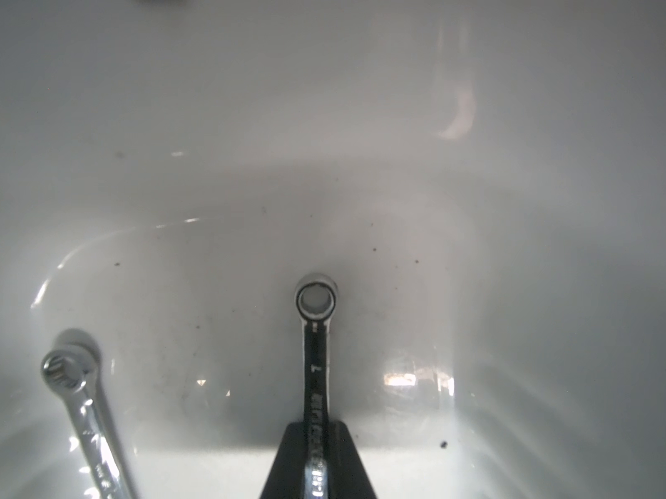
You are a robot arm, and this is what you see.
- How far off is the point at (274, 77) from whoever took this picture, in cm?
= 7.1
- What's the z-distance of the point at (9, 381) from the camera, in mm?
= 79
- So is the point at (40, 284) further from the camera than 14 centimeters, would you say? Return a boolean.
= False
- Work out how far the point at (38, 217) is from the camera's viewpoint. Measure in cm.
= 7.2
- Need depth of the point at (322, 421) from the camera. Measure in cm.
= 8.6
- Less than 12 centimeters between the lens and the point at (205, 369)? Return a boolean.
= True
